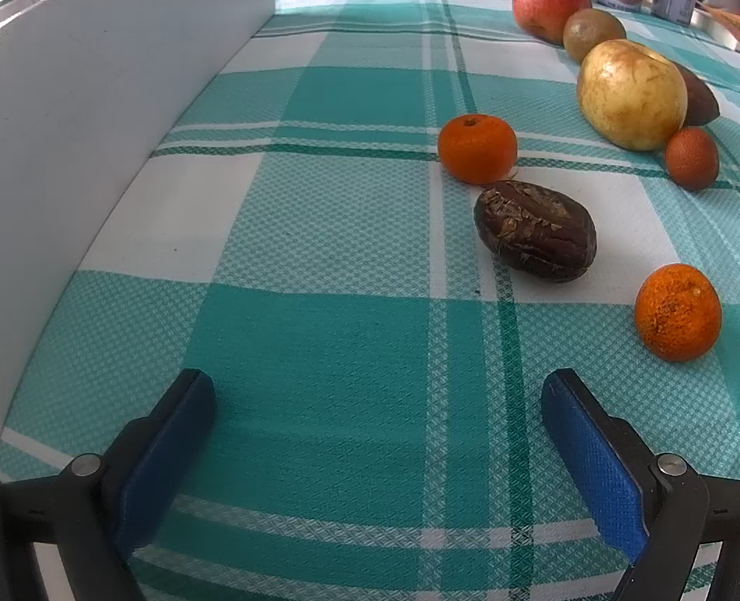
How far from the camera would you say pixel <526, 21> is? Approx. 27.4cm.
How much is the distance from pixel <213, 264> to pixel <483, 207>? Approx. 9.6cm.
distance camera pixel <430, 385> Approx. 11.9cm.
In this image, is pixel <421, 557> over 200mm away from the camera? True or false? False.
